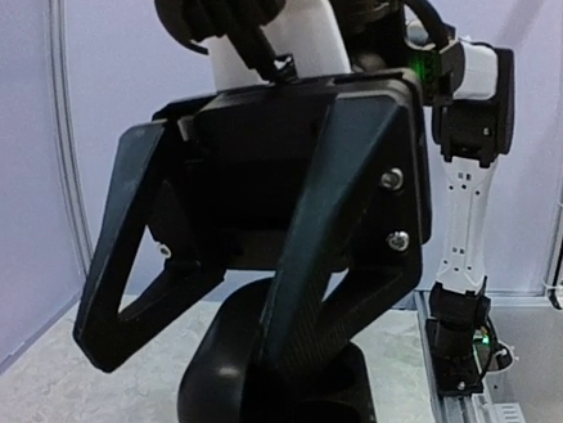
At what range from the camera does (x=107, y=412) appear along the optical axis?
1.822 feet

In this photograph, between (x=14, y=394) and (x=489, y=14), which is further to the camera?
(x=489, y=14)

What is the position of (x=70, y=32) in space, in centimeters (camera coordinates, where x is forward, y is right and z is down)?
(81.2, -45.4, -38.1)

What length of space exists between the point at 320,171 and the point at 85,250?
97.2 centimetres

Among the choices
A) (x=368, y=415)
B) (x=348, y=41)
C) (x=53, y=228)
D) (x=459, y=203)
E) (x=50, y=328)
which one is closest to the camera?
(x=368, y=415)

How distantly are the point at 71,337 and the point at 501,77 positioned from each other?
805 mm

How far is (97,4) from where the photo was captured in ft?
2.570

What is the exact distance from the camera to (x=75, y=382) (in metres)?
0.615

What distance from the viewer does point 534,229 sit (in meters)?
0.759

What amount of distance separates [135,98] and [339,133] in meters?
0.810

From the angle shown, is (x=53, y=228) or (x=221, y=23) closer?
(x=221, y=23)

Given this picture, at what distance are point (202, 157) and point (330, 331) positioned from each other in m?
0.080

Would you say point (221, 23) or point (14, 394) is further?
point (14, 394)

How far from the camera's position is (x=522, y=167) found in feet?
2.388

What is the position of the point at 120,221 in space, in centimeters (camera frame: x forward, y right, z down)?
(11.8, -4.5, 0.3)

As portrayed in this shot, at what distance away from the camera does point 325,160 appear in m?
0.106

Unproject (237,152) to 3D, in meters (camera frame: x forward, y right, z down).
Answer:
(0.144, -0.015, -0.020)

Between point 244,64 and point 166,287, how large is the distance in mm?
80

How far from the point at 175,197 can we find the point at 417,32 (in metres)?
0.182

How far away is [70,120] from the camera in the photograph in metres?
0.871

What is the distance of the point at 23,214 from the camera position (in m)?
0.766

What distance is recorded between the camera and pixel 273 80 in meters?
0.145

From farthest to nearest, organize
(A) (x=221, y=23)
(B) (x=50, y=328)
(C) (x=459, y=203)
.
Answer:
(B) (x=50, y=328) > (C) (x=459, y=203) > (A) (x=221, y=23)
